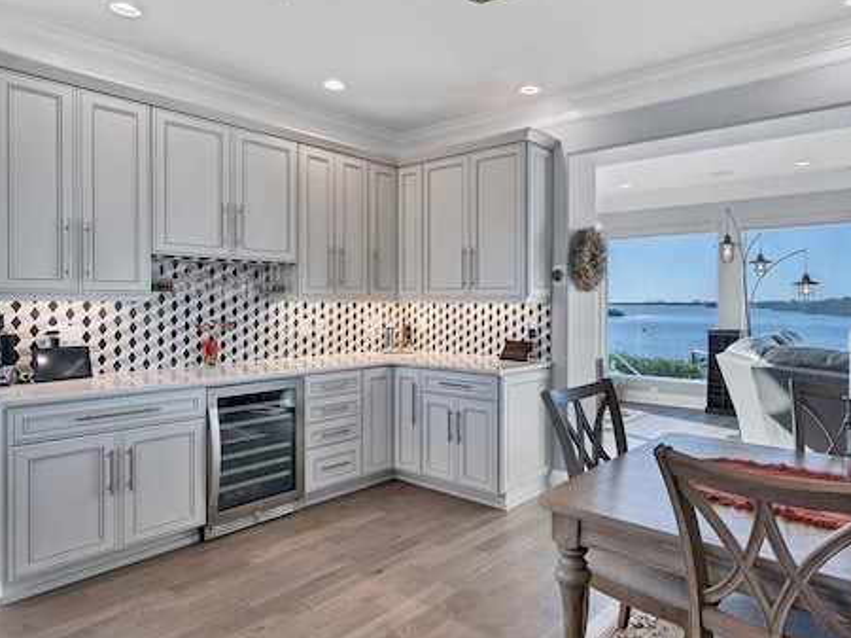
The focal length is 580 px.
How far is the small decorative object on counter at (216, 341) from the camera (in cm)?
395.9
